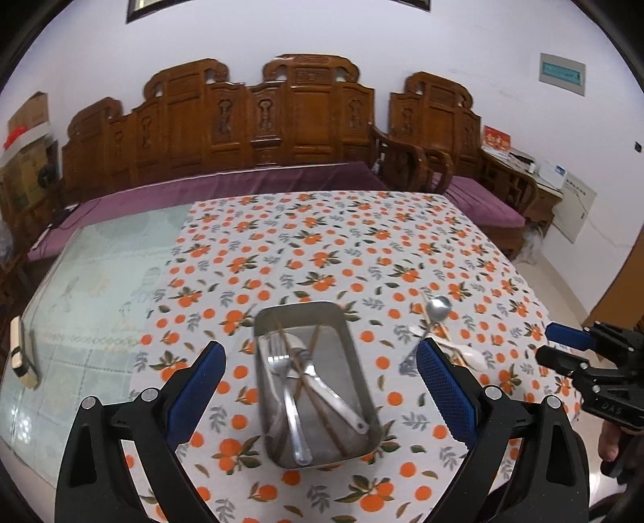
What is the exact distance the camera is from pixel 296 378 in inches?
11.76

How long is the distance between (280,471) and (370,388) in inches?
6.28

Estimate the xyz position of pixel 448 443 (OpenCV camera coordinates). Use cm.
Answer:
(16.5, 22.1, 23.5)

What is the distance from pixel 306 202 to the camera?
0.668 metres

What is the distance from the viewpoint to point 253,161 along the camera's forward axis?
1.189 m

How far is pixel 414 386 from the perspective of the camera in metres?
0.302

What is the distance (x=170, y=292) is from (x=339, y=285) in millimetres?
317

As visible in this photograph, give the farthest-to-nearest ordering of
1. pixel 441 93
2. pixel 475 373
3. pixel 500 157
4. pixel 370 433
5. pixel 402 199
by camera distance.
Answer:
1. pixel 500 157
2. pixel 441 93
3. pixel 402 199
4. pixel 475 373
5. pixel 370 433

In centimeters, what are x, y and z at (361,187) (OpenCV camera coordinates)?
(17.7, -38.8, 105.8)

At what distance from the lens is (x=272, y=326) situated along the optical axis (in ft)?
1.090

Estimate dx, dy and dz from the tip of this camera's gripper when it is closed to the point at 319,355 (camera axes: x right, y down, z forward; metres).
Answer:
(-0.003, 0.079, 0.204)

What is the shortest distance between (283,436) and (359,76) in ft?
4.999

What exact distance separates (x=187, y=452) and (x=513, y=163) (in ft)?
6.974

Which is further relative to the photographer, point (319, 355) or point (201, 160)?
point (201, 160)

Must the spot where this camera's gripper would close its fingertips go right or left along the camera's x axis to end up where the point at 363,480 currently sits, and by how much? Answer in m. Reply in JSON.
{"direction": "right", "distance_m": 0.048}

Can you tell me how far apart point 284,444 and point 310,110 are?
138.2 centimetres

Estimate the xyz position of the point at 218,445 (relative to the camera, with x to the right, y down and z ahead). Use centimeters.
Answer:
(-12.5, 20.8, 22.8)

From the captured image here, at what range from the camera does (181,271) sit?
44.4 cm

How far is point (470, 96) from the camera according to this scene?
109.8cm

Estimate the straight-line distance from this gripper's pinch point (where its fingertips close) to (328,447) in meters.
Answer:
0.203

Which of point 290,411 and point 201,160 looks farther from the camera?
point 201,160

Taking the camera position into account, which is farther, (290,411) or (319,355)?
(319,355)

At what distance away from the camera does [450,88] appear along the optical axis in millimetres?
1077

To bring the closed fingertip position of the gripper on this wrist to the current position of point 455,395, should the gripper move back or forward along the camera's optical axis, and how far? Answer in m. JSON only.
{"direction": "back", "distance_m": 0.057}

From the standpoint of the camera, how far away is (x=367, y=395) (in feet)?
0.882

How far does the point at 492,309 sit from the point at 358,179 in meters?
0.901

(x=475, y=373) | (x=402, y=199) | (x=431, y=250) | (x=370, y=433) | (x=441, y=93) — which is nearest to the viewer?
(x=370, y=433)
